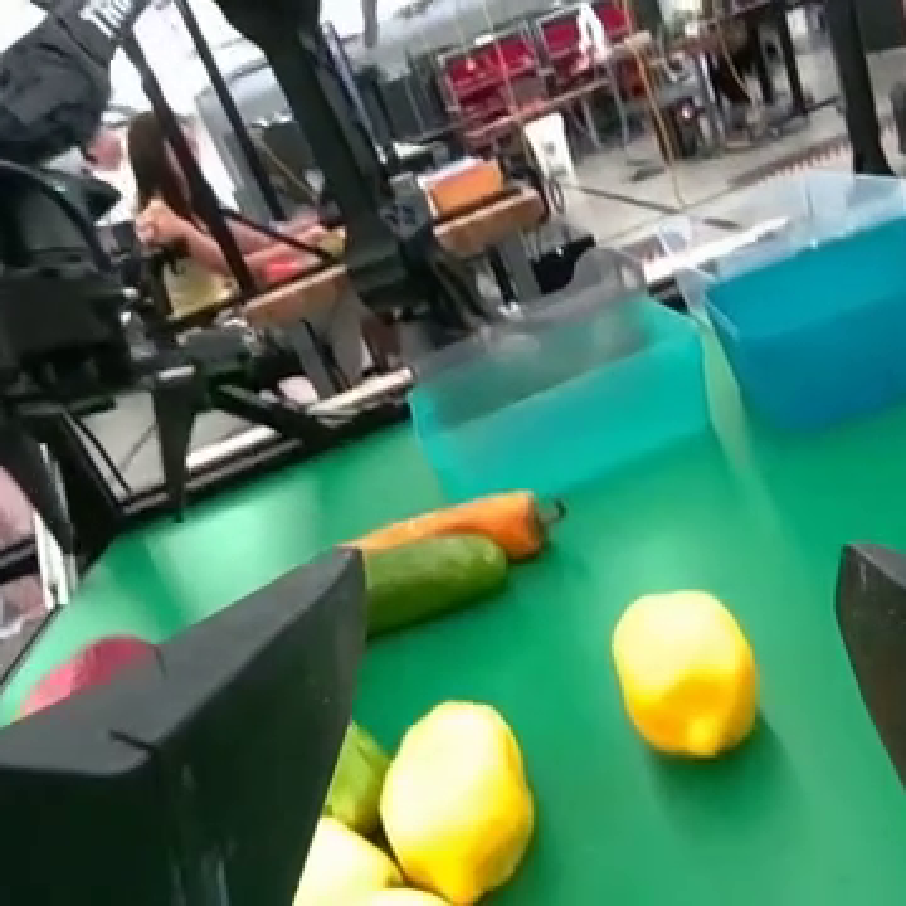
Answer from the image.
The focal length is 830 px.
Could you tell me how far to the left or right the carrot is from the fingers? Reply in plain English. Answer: About 1.6 centimeters to the left, I think.
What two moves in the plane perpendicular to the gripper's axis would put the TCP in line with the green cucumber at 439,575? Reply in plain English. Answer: Go 5.1 centimeters to the left and 16.1 centimeters down.
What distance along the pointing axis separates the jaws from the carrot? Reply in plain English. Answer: Still 33.4 centimeters.
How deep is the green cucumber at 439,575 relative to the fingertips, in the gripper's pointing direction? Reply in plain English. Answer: 30.0 centimeters ahead.
